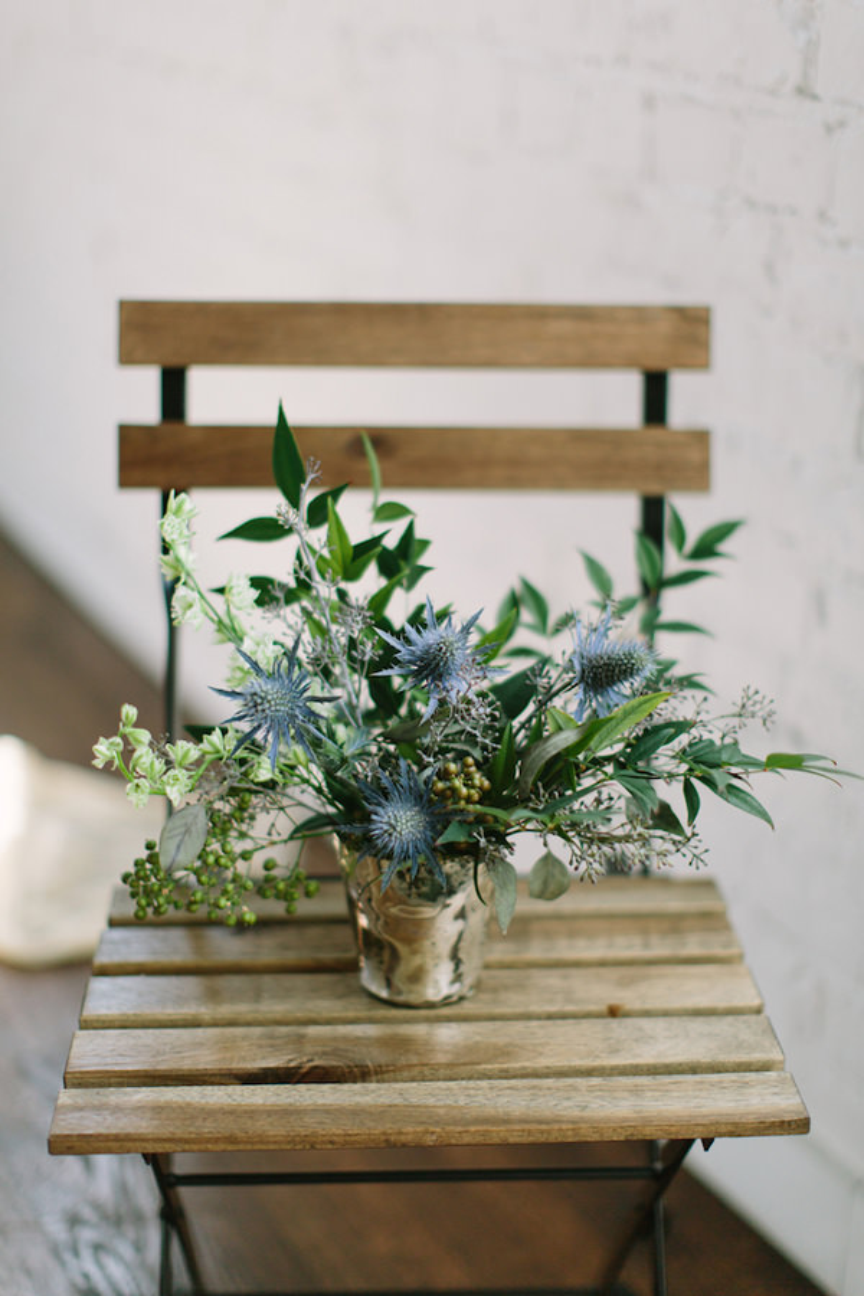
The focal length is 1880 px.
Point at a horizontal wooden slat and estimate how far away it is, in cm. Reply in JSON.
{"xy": [429, 1112], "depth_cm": 97.1}
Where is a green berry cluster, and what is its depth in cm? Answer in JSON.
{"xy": [215, 874], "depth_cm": 105.4}
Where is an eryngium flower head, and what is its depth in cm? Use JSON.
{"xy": [402, 824], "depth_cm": 95.1}
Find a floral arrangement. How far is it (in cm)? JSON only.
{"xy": [422, 720], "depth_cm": 95.4}
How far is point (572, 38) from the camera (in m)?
1.449
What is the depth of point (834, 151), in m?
1.208
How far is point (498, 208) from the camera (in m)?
1.565
